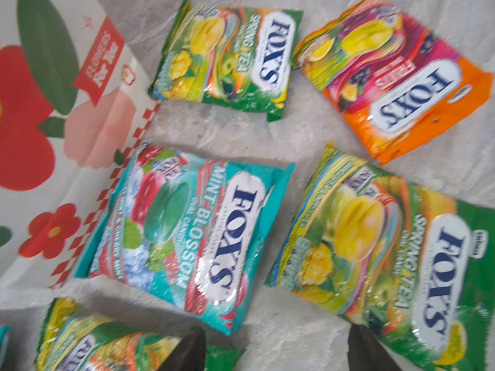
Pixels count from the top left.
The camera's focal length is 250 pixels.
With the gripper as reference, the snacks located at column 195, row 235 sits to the left.
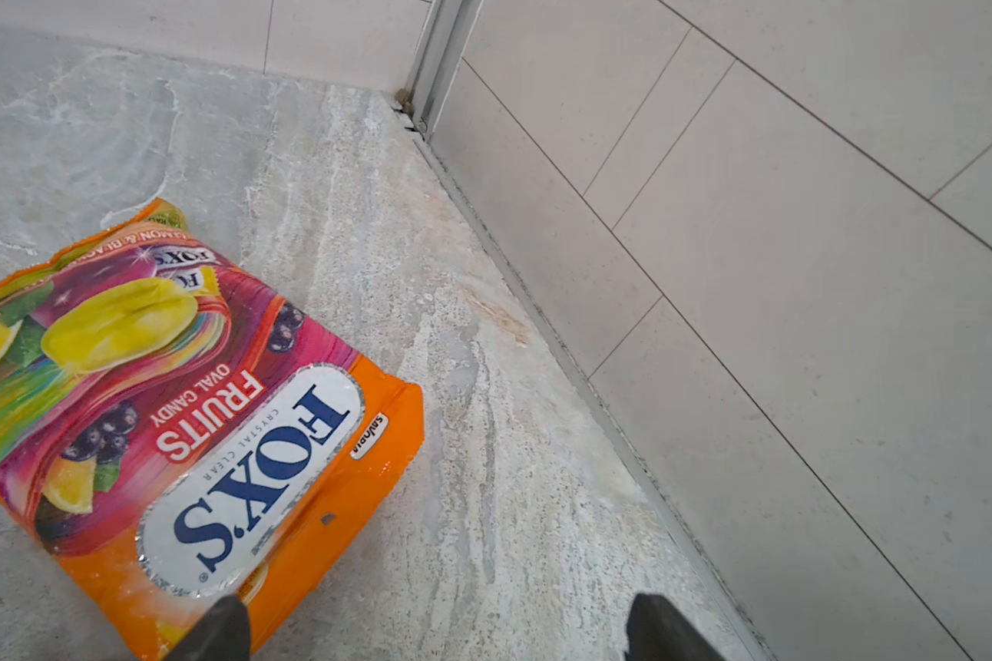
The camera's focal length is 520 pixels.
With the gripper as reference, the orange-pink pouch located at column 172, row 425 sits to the left.
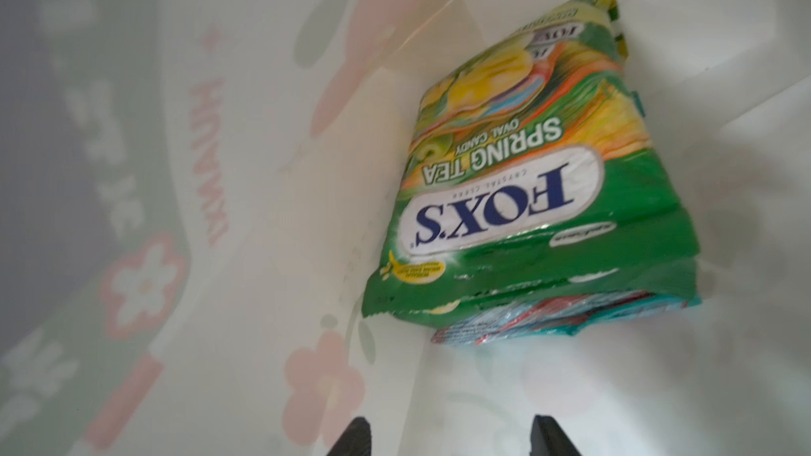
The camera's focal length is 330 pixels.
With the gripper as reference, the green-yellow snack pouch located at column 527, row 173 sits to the right.
